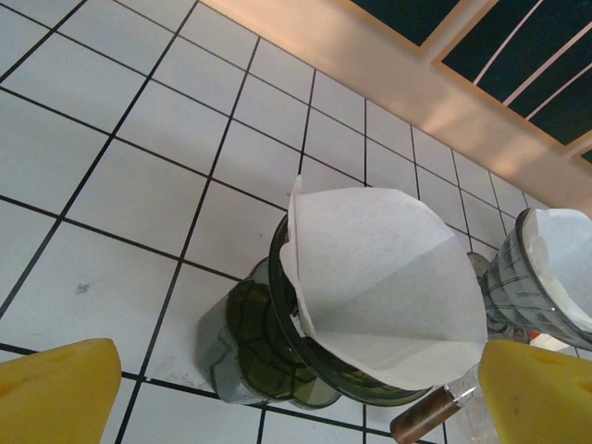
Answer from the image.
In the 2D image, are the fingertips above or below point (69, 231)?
Below.

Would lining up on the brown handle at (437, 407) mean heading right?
Yes.

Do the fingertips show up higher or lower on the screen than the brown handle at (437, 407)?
Higher.

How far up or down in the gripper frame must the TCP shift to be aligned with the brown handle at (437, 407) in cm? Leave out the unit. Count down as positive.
18.2

